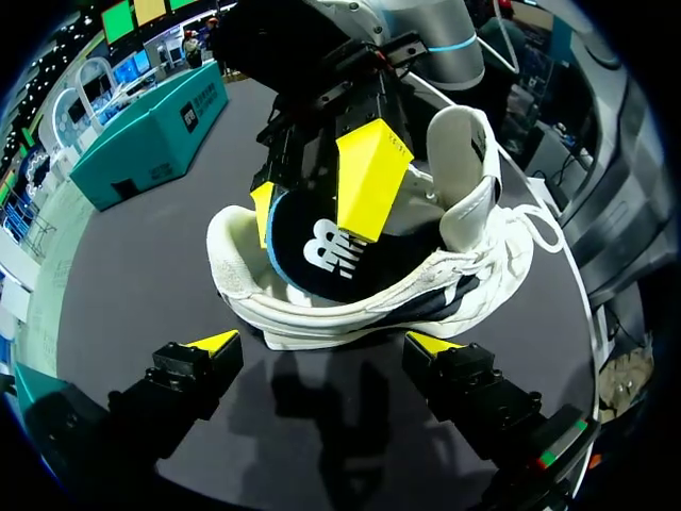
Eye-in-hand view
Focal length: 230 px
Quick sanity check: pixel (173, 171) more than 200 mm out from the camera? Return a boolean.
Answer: true
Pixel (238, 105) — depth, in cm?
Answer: 45.5 cm
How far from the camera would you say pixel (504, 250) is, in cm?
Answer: 14.4 cm
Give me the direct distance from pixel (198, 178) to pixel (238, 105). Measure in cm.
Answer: 30.1 cm
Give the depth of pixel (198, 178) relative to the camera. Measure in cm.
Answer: 30.8 cm
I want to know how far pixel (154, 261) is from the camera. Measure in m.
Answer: 0.233 m
